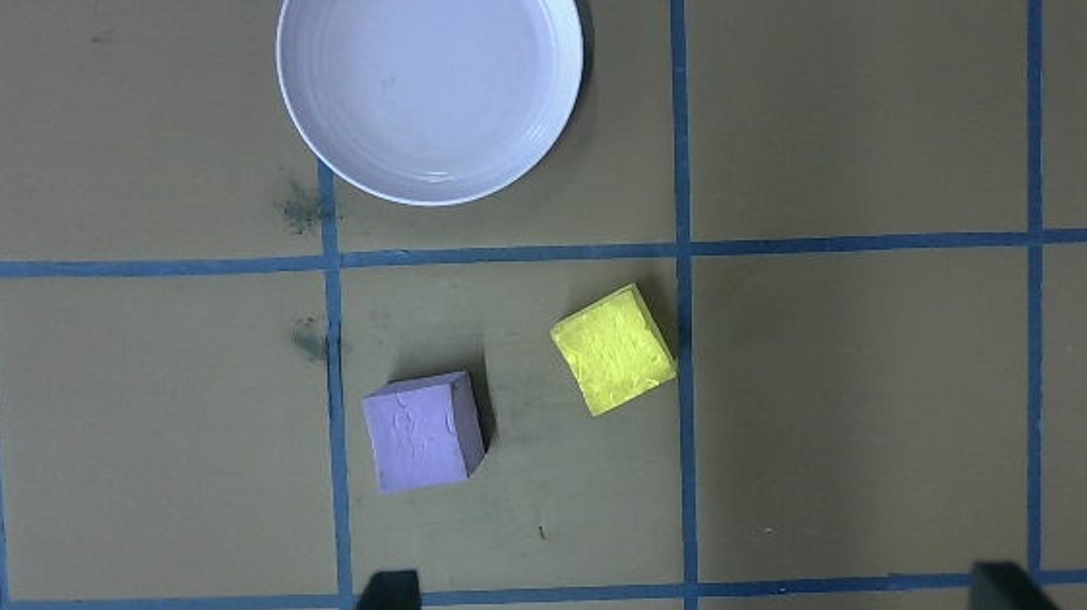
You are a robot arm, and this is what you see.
<question>Which of the two, the lavender plate near (429, 51) or the purple block near (421, 434), is physically smaller?
[A] the lavender plate
[B] the purple block</question>
<answer>B</answer>
<question>In the wrist camera image, which vertical direction is the purple block near (421, 434) from the lavender plate near (429, 51)? Choose down or up.
[A] up
[B] down</question>
<answer>B</answer>
